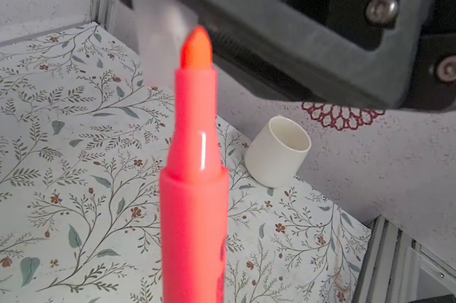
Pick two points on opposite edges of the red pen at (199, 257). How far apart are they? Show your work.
Actual span ~ 1.4 cm
Edges: (161, 257), (225, 257)
Span in pixels = 225 - 161 = 64 px
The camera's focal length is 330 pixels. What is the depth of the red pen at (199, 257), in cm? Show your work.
Depth = focal length * actual span / span in pixels = 330 * 1.4 / 64 = 7.2 cm
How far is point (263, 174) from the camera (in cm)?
57.8
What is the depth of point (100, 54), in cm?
66.7
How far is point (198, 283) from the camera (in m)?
0.072
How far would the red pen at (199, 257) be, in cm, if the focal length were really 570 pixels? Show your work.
Depth = focal length * actual span / span in pixels = 570 * 1.4 / 64 = 12.5 cm
